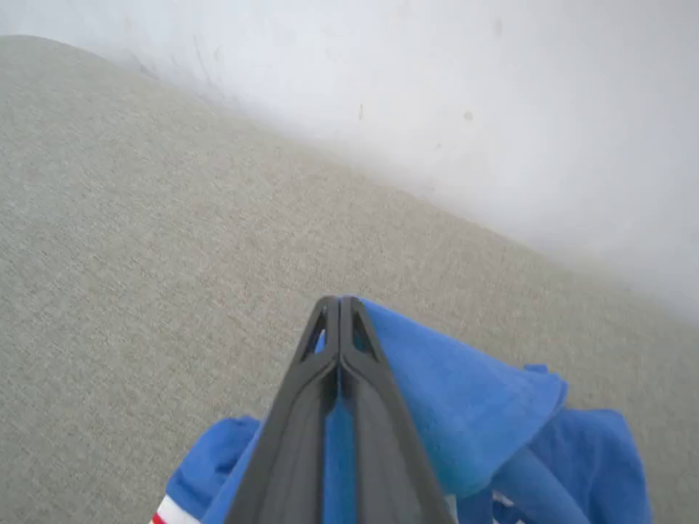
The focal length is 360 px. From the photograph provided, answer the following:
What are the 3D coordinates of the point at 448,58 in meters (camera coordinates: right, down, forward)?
(0.097, -0.202, 0.357)

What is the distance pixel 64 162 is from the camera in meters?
0.312

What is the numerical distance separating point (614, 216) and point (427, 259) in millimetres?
233

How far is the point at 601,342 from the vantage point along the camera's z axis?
0.298 meters

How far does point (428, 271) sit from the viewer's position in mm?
308

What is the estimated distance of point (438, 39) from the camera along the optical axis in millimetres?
349

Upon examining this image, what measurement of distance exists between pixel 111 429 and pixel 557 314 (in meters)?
0.332

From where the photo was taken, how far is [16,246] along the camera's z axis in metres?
0.255

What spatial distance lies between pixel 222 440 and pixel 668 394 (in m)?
0.331

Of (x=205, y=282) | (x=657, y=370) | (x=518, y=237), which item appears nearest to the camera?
(x=205, y=282)

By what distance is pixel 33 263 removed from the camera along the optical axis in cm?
24.9

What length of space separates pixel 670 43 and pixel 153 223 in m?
0.428

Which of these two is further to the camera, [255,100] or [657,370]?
[255,100]

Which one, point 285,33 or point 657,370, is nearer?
point 657,370

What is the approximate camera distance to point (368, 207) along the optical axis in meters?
0.348

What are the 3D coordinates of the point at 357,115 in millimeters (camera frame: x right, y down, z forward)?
(10, -185, 453)

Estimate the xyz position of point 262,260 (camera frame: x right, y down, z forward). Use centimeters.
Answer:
(-6.9, -0.1, 28.3)

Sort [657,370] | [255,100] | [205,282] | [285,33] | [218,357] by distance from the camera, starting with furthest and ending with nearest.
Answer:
[255,100]
[285,33]
[657,370]
[205,282]
[218,357]

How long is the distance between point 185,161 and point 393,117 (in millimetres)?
242

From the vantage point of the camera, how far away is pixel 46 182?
29.5 centimetres

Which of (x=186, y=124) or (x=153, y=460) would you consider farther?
(x=186, y=124)

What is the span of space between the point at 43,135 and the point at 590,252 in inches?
23.58

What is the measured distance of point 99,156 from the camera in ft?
1.063
